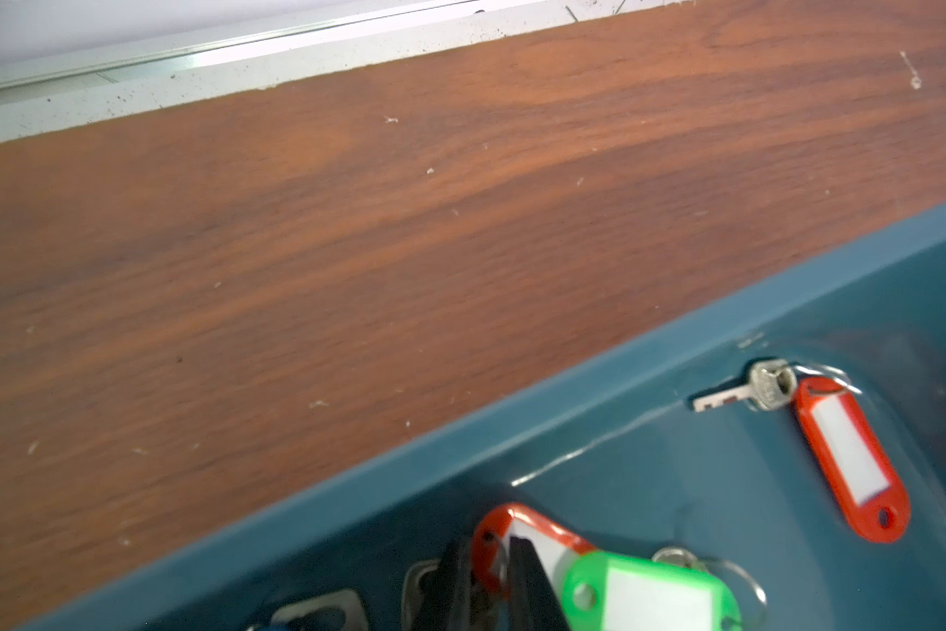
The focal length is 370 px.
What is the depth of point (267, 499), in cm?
10.3
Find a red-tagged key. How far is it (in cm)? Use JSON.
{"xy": [866, 485], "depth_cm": 10.9}
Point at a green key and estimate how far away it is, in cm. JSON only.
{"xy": [625, 598], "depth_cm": 9.2}
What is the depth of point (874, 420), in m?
0.117
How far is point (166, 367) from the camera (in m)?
0.109
